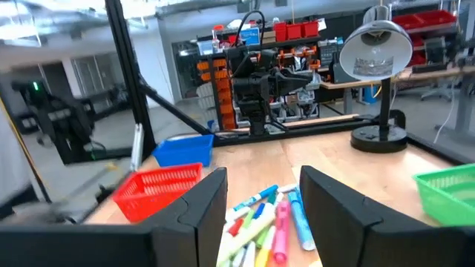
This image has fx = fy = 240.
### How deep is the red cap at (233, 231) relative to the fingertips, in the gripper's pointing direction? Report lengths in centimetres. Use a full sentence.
Moving straight along its axis, the tool tip reaches the level of the red cap at (233, 231) after 19.3 centimetres.

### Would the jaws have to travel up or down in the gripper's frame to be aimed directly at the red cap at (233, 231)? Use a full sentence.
For pointing at the red cap at (233, 231), the required vertical shift in the end effector's frame is down.

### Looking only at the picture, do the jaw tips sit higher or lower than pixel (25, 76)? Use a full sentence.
The jaw tips are lower in the picture.

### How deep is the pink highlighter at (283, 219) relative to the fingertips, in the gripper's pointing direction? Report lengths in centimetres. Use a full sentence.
Moving straight along its axis, the tool tip reaches the level of the pink highlighter at (283, 219) after 19.7 centimetres.

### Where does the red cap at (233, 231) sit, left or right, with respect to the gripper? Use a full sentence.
The side of the gripper that the red cap at (233, 231) is on is the left.

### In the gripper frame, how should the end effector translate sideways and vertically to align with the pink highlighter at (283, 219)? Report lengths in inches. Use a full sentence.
The alignment correction needed for the pink highlighter at (283, 219) in the tool frame is 2.2 inches to the right and 7.5 inches down.

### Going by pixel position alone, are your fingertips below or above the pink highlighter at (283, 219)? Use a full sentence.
In the image, the fingertips are above the pink highlighter at (283, 219).

